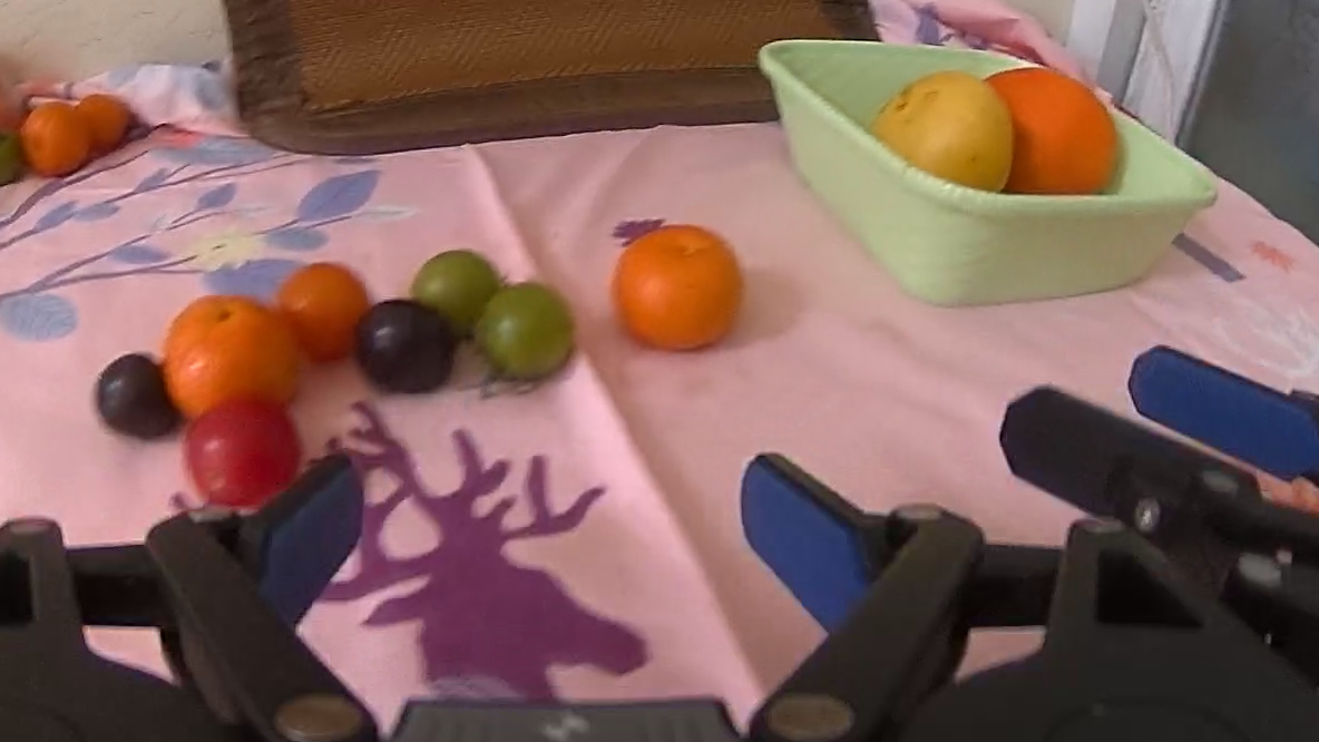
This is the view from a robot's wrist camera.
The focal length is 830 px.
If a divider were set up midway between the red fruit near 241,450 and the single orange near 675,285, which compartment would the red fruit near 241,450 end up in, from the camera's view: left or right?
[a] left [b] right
a
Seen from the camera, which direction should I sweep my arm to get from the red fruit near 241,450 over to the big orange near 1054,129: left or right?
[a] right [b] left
a
